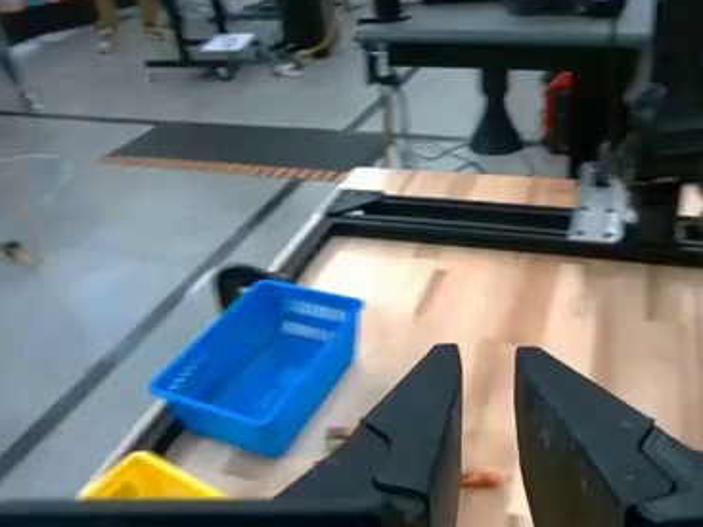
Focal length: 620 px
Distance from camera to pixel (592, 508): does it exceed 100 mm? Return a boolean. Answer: false
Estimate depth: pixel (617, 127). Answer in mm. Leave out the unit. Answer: 880
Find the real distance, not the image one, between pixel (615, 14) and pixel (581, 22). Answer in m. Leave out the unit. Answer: 0.051
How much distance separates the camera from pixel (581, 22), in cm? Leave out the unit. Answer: 89.5
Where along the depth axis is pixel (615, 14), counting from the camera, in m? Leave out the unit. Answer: 0.877
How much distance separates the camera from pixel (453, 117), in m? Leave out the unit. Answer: 3.256
